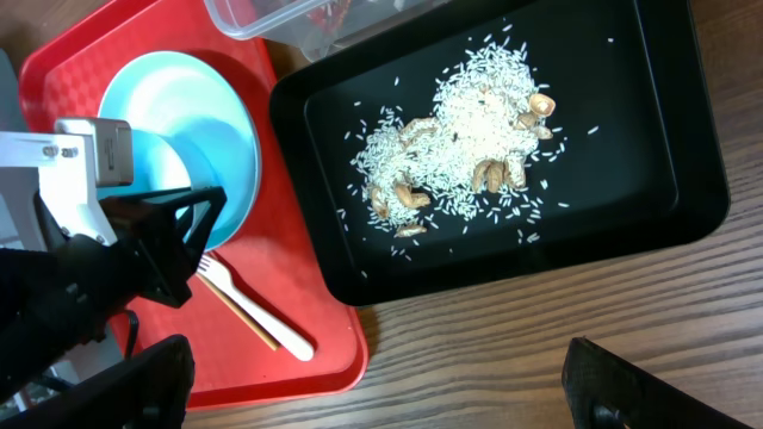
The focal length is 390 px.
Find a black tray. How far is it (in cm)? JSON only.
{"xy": [637, 176], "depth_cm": 26.6}
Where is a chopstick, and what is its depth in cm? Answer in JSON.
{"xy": [229, 303], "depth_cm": 38.5}
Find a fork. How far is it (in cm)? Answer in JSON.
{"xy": [212, 269], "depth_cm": 38.3}
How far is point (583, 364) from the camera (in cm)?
8.6
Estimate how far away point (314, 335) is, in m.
0.370
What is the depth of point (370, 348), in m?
0.357
